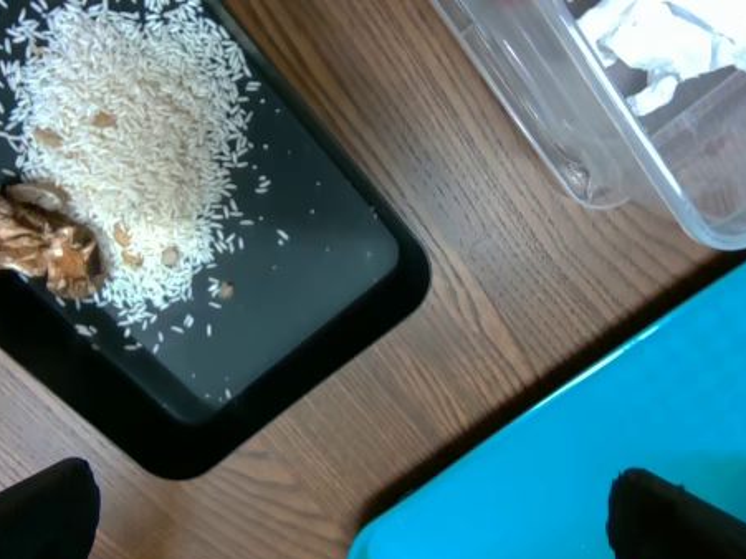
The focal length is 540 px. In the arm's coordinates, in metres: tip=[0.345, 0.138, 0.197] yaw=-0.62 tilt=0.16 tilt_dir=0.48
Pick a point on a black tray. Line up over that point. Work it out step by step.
Black tray: pixel (329, 288)
Going straight down, the gripper lands at: (328, 245)
Gap right in the picture: about 0.000 m
Gap up in the picture: about -0.024 m
Picture right, in the arm's axes = (cos(yaw), sin(yaw)) = (cos(-0.62), sin(-0.62)) = (0.814, -0.581)
Picture up, in the arm's axes = (-sin(yaw), cos(yaw)) = (0.581, 0.814)
Move = gap right * picture right + gap up * picture up = 0.000 * (0.814, -0.581) + (-0.024) * (0.581, 0.814) = (-0.014, -0.020) m
New position = tip + move = (0.345, 0.138) + (-0.014, -0.020) = (0.331, 0.118) m
Length of the move = sqrt((-0.014)^2 + (-0.020)^2) = 0.024 m
Lined up already (within 0.02 m)? 0.024 >= 0.02, so no
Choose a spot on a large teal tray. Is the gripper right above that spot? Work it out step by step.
Large teal tray: pixel (730, 402)
Going straight down, the gripper lands at: (328, 245)
Gap right in the picture: about 0.250 m
Gap up in the picture: about -0.101 m
Picture right, in the arm's axes = (cos(yaw), sin(yaw)) = (cos(-0.62), sin(-0.62)) = (0.814, -0.581)
Picture up, in the arm's axes = (-sin(yaw), cos(yaw)) = (0.581, 0.814)
Move = gap right * picture right + gap up * picture up = 0.250 * (0.814, -0.581) + (-0.101) * (0.581, 0.814) = (0.145, -0.227) m
New position = tip + move = (0.345, 0.138) + (0.145, -0.227) = (0.490, -0.089) m
Length of the move = sqrt(0.145^2 + (-0.227)^2) = 0.269 m
Lined up (within 0.02 m)? 0.269 >= 0.02, so no
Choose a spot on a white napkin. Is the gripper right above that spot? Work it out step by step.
White napkin: pixel (675, 38)
Going straight down, the gripper lands at: (328, 245)
Gap right in the picture: about 0.148 m
Gap up in the picture: about 0.098 m
Picture right, in the arm's axes = (cos(yaw), sin(yaw)) = (cos(-0.62), sin(-0.62)) = (0.814, -0.581)
Picture up, in the arm's axes = (-sin(yaw), cos(yaw)) = (0.581, 0.814)
Move = gap right * picture right + gap up * picture up = 0.148 * (0.814, -0.581) + 0.098 * (0.581, 0.814) = (0.177, -0.006) m
New position = tip + move = (0.345, 0.138) + (0.177, -0.006) = (0.522, 0.132) m
Length of the move = sqrt(0.177^2 + (-0.006)^2) = 0.177 m
Lined up (within 0.02 m)? 0.177 >= 0.02, so no
